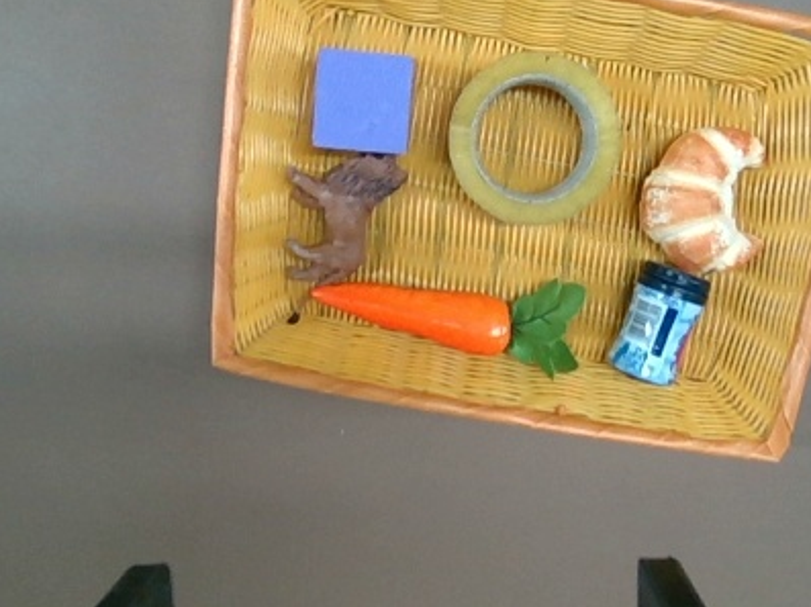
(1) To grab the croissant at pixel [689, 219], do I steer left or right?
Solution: right
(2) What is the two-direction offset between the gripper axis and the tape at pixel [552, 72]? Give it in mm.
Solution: right by 73 mm, up by 155 mm
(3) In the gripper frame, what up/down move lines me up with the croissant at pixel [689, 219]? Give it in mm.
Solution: up by 61 mm
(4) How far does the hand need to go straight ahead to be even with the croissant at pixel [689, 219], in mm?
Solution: 365 mm
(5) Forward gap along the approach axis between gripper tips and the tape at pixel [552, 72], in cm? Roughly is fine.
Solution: 36 cm
